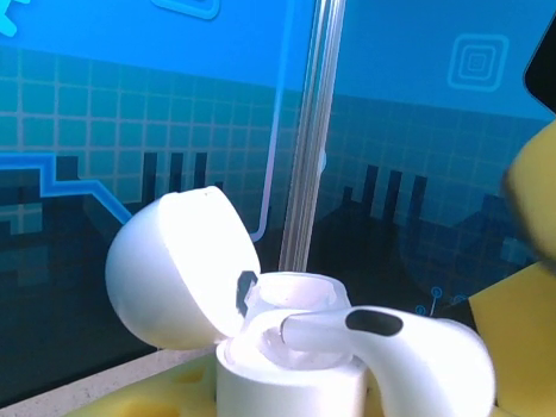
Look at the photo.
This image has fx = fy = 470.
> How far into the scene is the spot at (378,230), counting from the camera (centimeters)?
77.2 centimeters.
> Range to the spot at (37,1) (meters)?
0.473 meters.
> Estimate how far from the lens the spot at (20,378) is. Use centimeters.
55.1 centimeters.
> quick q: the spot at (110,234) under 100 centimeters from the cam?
Yes.
